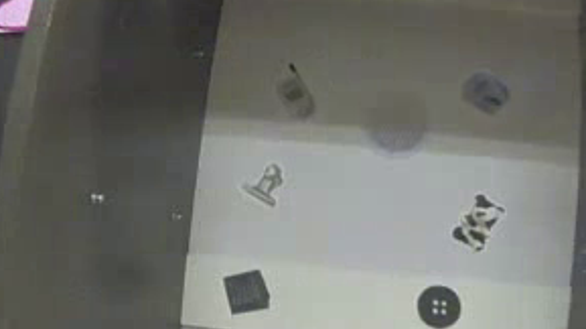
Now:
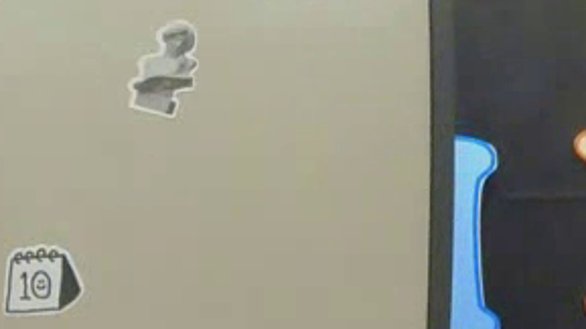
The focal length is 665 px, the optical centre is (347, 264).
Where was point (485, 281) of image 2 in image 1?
out of view
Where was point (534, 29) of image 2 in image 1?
out of view
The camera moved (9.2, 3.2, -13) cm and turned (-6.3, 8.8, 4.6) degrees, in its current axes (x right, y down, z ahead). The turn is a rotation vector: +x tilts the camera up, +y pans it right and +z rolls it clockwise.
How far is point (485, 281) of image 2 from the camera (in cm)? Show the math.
Same point in image 1: out of view, so can't triangulate
Depth by eye ≈ 85.4 cm
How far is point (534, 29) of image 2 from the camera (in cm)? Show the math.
Same point in image 1: out of view, so can't triangulate
Depth by eye ≈ 84.1 cm
